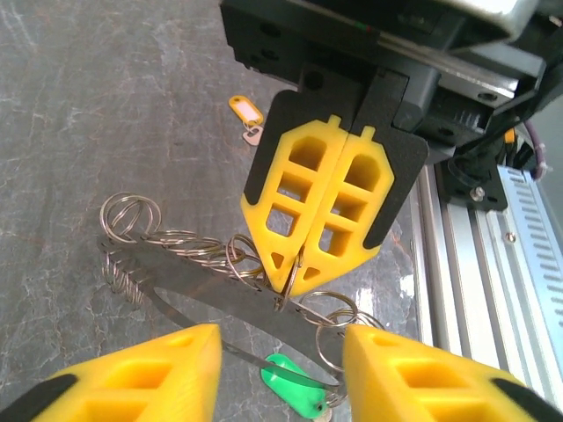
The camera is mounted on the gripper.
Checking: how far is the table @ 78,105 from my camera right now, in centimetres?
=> 33.3 centimetres
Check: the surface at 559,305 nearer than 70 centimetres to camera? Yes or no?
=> yes
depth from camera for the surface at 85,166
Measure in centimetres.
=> 29.7 centimetres
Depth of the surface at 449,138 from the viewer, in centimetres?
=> 14.0 centimetres
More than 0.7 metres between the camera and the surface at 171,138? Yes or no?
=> no
